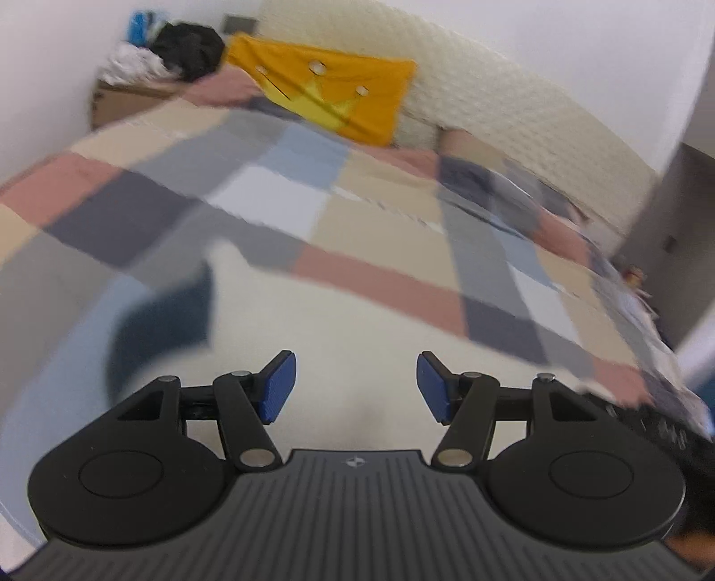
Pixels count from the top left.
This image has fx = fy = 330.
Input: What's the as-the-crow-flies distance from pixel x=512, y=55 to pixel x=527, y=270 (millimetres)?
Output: Around 882 millimetres, point to point.
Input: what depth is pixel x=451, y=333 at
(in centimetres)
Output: Approximately 42.5 centimetres.
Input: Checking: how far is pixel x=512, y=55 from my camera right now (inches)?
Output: Its depth is about 37.8 inches.
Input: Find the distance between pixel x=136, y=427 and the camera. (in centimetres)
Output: It's 6.1 centimetres away.
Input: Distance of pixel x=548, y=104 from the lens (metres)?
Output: 0.977 metres from the camera.
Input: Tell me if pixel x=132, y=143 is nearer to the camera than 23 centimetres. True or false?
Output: false
